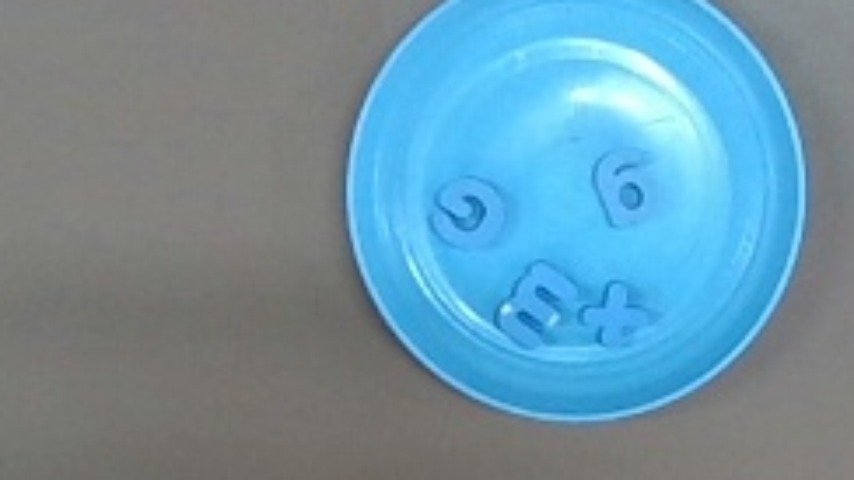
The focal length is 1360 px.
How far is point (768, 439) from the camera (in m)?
0.625
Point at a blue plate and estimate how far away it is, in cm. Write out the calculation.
Position in the image: (575, 169)
Edge pixels: (348, 190), (803, 190)
Span in the image = 803 - 348 = 455 px
True span: about 19.7 cm
Depth = focal length * true span / span in the image = 1360 * 19.7 / 455 = 58.9 cm
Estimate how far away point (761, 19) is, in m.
0.591
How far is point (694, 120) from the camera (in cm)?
59.3
